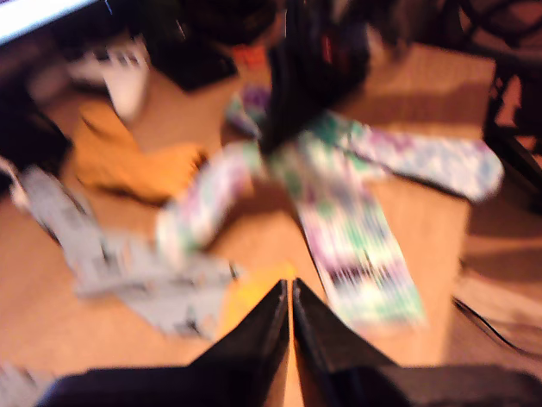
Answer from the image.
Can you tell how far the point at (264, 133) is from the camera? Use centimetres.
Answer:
26.6 centimetres
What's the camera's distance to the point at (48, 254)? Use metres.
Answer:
0.366 metres
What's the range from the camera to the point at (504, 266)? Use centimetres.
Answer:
124.4 centimetres
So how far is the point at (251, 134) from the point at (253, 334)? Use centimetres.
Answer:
40.8 centimetres
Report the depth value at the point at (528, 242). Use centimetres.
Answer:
130.9 centimetres
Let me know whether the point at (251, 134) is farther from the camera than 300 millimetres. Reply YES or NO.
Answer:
YES
